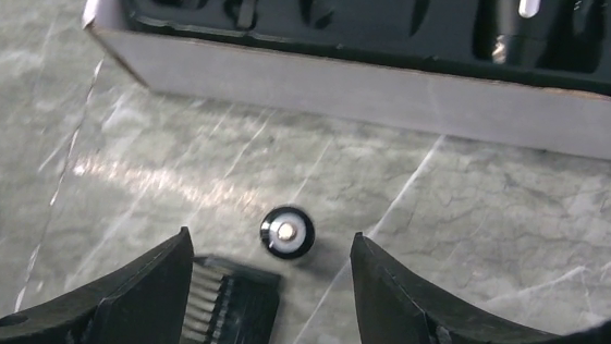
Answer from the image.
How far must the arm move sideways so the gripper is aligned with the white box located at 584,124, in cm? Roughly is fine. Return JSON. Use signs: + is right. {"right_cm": 12}
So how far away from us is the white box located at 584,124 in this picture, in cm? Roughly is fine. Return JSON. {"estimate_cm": 17}
